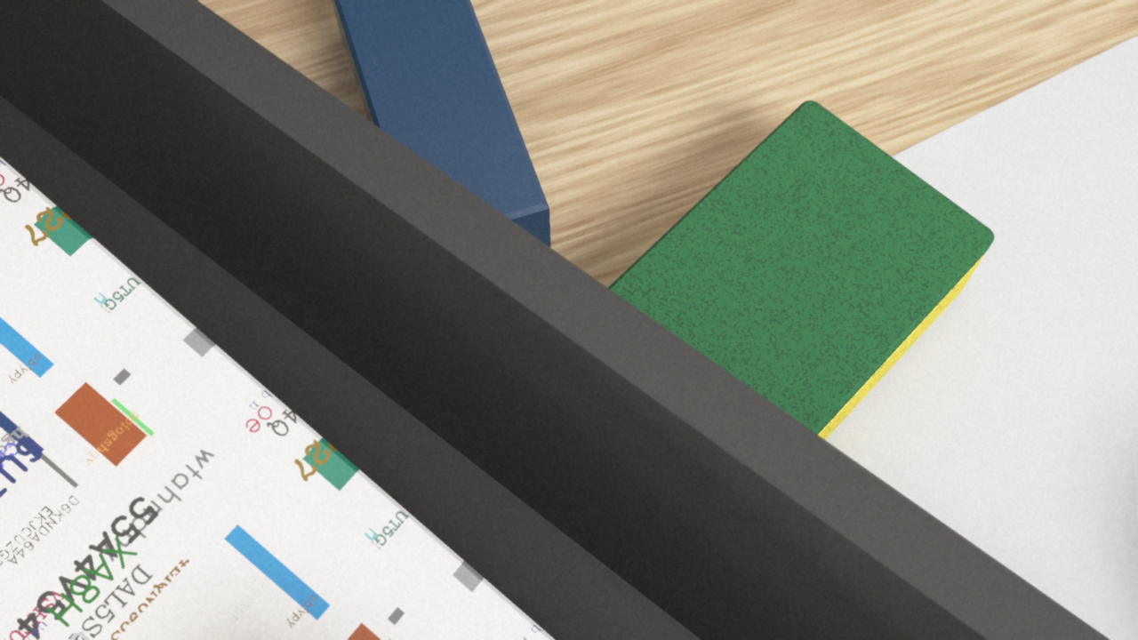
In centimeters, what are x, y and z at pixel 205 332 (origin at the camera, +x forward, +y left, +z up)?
(31.9, 9.4, -0.3)

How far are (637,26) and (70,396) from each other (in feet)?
0.70

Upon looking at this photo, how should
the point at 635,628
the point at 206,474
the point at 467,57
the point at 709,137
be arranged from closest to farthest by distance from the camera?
the point at 206,474 < the point at 635,628 < the point at 467,57 < the point at 709,137

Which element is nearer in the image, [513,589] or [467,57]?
[513,589]

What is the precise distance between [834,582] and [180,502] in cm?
10.8

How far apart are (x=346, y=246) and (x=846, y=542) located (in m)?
0.11

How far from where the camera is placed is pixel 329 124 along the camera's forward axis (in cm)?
20.6

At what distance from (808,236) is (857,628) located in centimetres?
12.1

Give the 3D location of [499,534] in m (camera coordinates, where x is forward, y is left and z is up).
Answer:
(0.296, 0.017, -0.052)

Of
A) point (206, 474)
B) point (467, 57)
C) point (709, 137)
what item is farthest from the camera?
point (709, 137)

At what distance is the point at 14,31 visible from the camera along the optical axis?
28.0 centimetres

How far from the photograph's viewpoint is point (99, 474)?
0.21m

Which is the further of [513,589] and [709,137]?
[709,137]

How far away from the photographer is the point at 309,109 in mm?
208

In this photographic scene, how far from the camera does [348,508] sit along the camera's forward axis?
0.698 ft

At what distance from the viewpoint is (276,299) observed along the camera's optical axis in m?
0.31

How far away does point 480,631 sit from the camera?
0.695 feet

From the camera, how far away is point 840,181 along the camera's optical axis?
1.006 feet

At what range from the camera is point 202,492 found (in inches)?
8.21

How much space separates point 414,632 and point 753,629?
0.244 ft

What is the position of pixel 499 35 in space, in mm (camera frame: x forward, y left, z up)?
(364, 21, 84)

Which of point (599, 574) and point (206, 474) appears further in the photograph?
point (599, 574)

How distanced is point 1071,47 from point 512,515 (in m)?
0.21
